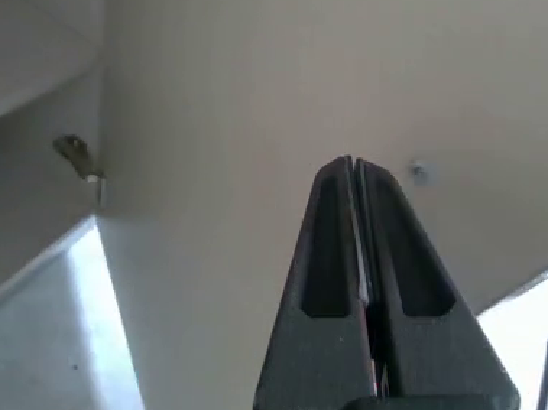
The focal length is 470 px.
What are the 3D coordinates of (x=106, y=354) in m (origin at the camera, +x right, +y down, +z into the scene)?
(-0.245, 0.221, 0.719)

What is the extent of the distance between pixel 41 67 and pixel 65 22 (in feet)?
0.19

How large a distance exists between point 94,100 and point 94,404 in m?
0.42

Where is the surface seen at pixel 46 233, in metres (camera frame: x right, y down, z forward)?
(-0.298, 0.037, 0.650)

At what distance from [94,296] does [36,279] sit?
0.09m

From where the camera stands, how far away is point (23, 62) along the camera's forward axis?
1.452 ft

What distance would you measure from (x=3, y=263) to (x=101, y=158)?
0.609 feet

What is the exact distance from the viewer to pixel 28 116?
0.62 m

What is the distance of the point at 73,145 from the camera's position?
1.882 ft

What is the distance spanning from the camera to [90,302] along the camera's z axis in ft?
2.44

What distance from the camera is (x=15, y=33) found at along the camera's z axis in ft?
1.49

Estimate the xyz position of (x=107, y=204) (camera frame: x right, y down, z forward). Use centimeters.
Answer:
(-20.6, -0.1, 60.9)

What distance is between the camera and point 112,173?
0.55 meters

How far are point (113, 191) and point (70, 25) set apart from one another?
18.6 centimetres

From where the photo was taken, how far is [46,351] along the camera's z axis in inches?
27.16

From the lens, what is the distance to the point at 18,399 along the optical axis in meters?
0.65

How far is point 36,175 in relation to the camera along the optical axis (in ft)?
2.23

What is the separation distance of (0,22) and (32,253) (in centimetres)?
29.5
